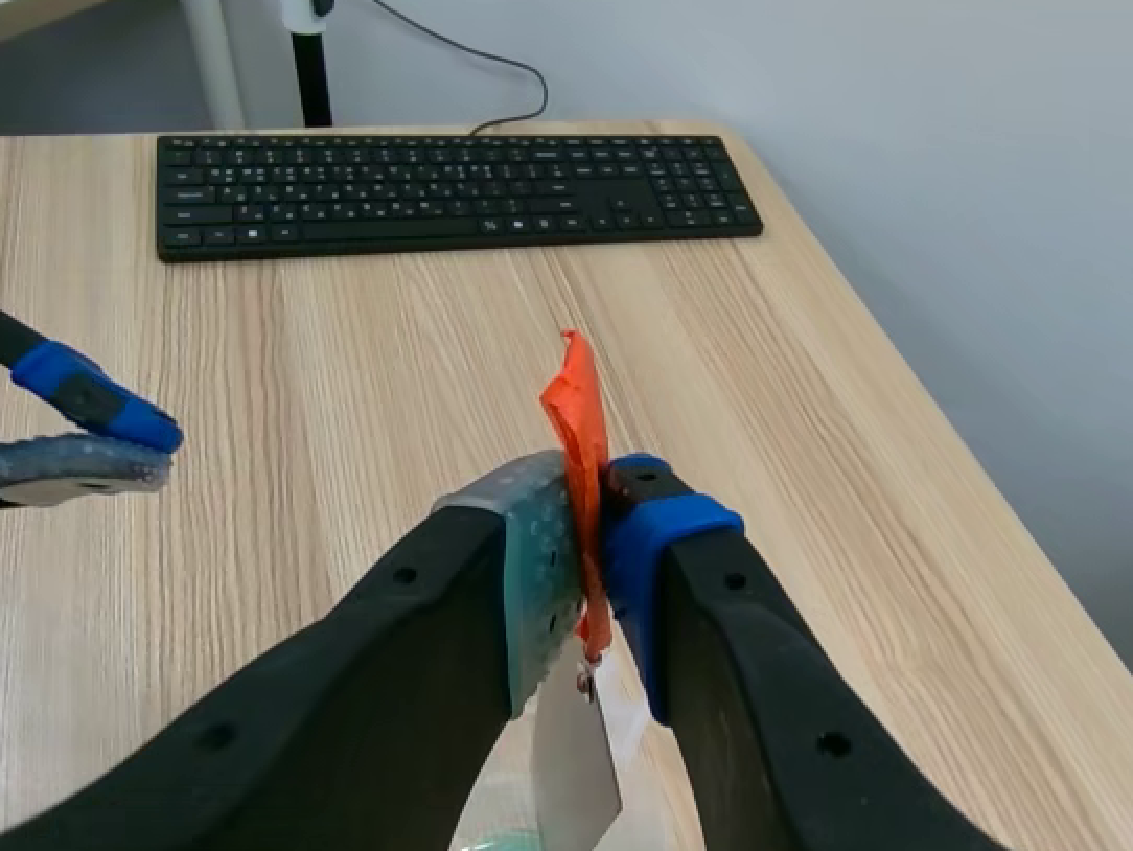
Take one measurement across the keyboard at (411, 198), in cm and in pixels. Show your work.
Real span ≈ 40.9 cm
Endpoints: (157, 198), (749, 198)
Apparent span = 749 − 157 = 592 px
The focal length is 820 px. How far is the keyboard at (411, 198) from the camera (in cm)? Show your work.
Depth = focal length × real span ÷ apparent span = 820 × 40.9 ÷ 592 = 56.7 cm
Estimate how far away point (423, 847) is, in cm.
8.8
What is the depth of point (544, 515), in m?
0.112
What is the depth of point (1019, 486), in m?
0.893
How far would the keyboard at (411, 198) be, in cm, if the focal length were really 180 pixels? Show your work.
Depth = focal length × real span ÷ apparent span = 180 × 40.9 ÷ 592 = 12.4 cm
